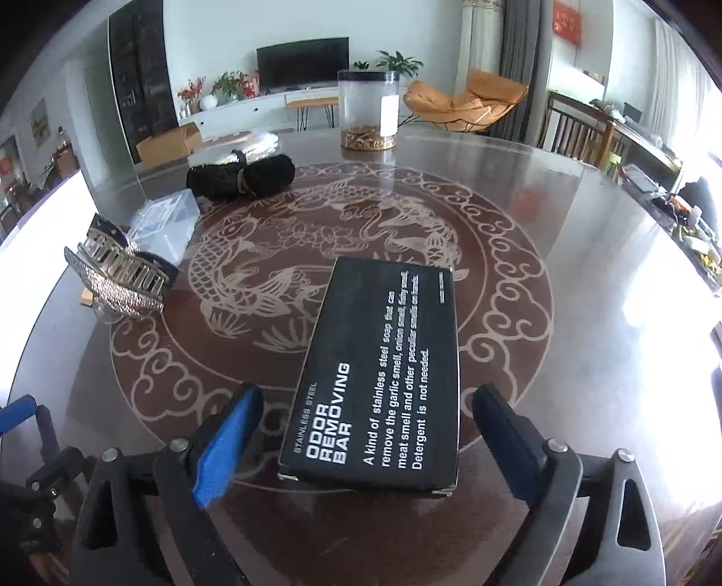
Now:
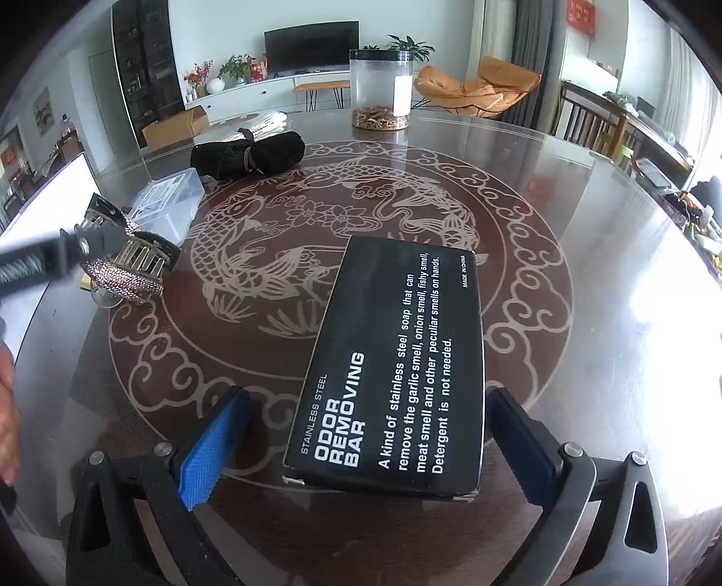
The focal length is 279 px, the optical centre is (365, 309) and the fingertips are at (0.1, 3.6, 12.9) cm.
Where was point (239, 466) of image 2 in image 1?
[238, 470]
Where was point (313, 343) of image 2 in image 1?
[304, 356]
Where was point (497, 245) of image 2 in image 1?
[478, 260]
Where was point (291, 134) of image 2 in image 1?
[282, 156]
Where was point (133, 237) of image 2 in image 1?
[133, 256]
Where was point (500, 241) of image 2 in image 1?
[481, 256]
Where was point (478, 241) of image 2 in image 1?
[459, 257]
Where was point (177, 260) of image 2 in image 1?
[175, 279]
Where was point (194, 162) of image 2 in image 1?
[190, 183]
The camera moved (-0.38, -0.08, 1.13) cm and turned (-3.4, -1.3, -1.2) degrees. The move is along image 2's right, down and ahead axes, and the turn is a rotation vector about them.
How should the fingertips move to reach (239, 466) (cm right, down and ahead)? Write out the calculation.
In image 1: (238, 470)
Lens distortion: too large to triangulate
Depth: about 9.8 cm
Right of the camera: about -5.5 cm
Down from the camera: about 6.8 cm
Offset = (right, down, depth) - fingertips = (-5.5, 6.8, 9.8) - (0.1, 3.6, 12.9) = (-5.6, 3.2, -3.1) cm
Would closing now pinch that exact spot? no
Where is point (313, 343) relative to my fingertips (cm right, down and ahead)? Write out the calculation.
In image 1: (304, 356)
Lens distortion: small
Without the rotation = (304, 356) rotated by (3.4, 1.3, 1.2) degrees = (310, 338)
Disparity in y = 338 - 343 = -5 px, too small to triangulate
Depth: about 13.5 cm
Right of the camera = (x - centre x) * depth / focal length = (313 - 365) * 13.5 / 279 = -2.5 cm
Down from the camera = (y - centre y) * depth / focal length = (343 - 309) * 13.5 / 279 = 1.6 cm
Offset = (right, down, depth) - fingertips = (-2.5, 1.6, 13.5) - (0.1, 3.6, 12.9) = (-2.6, -2.0, 0.6) cm
Would closing now pinch that exact spot? maybe
